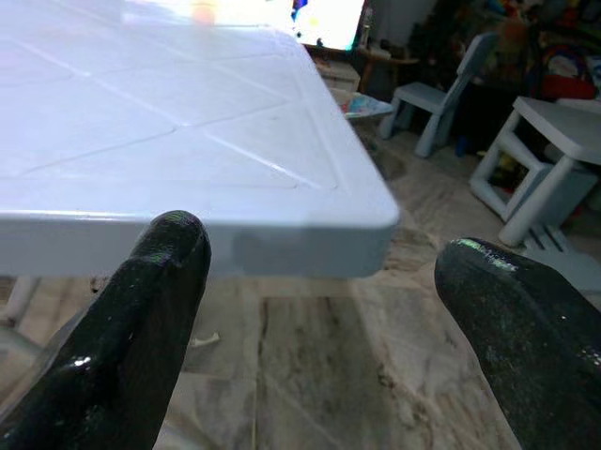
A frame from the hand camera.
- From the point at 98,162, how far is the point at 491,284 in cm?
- roughly 21 centimeters
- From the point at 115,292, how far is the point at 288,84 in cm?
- roughly 36 centimeters
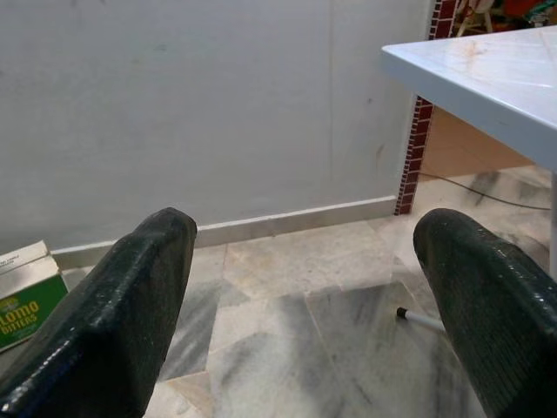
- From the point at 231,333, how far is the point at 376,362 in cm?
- roughly 40 centimeters
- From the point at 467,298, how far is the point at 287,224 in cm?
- roughly 125 centimeters
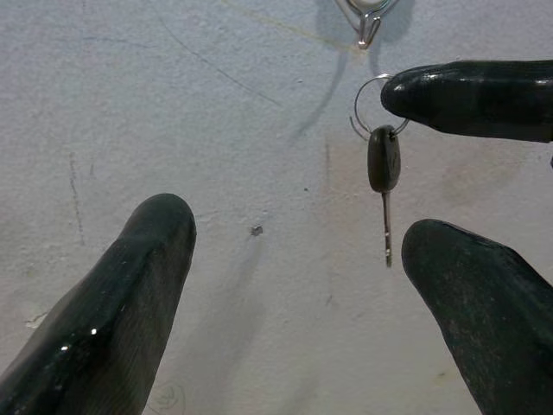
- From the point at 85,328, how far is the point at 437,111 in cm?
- roughly 13 centimeters
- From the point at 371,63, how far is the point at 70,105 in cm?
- roughly 17 centimeters
